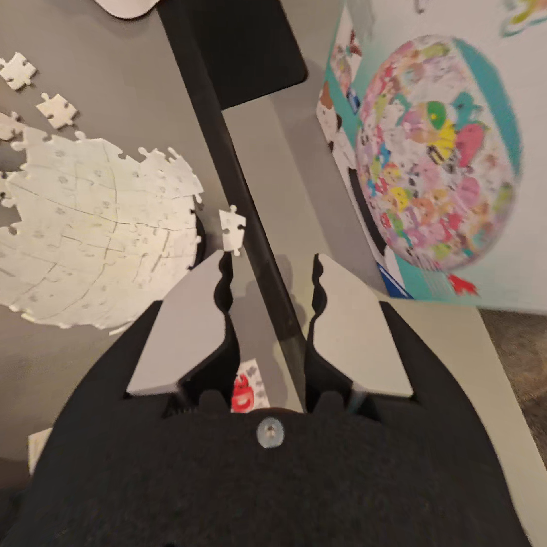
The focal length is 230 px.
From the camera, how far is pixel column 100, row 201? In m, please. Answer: It's about 0.189 m away.
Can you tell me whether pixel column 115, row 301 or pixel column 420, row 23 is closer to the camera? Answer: Pixel column 420, row 23 is nearer.
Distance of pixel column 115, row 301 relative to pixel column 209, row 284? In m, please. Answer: It's about 0.122 m.
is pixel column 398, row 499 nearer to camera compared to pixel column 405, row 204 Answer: yes
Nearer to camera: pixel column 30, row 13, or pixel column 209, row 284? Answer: Pixel column 209, row 284, by the look of it.
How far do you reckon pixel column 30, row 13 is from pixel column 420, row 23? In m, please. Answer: Best guess: 0.368 m.
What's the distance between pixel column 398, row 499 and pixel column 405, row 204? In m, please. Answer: Straight line: 0.149 m.
